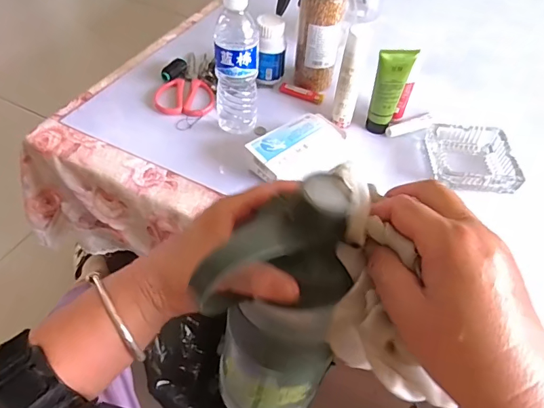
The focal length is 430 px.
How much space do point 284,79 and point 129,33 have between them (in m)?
1.818

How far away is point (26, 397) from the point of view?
0.248 meters

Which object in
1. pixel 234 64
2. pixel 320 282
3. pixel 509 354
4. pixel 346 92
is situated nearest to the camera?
pixel 509 354

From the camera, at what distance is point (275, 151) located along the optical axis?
60.7cm

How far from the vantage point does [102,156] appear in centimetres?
64.9

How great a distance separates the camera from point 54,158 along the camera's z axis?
653 mm

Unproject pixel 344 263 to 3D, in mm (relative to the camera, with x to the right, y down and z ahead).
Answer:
(44, 36, 261)

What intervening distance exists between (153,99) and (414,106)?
1.475 feet

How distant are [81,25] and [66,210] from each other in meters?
1.866

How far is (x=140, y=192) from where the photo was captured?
1.993 feet

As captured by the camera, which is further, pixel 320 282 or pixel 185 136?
pixel 185 136

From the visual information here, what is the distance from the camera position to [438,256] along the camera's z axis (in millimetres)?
215

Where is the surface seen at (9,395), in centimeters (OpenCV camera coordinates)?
(-15.0, 10.9, 24.7)

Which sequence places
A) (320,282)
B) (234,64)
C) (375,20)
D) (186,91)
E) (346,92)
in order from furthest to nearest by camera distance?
1. (375,20)
2. (186,91)
3. (346,92)
4. (234,64)
5. (320,282)

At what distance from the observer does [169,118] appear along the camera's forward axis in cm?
71.2

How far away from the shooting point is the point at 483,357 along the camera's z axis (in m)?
0.191

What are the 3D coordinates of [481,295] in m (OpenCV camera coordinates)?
(0.096, 0.042, 0.199)

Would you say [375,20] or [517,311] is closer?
[517,311]

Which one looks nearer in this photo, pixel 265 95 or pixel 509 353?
pixel 509 353

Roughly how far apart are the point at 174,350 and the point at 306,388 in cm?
41.7

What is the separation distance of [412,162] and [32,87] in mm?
2132

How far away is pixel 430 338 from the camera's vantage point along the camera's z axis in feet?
0.685

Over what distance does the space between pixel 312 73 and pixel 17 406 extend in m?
0.646
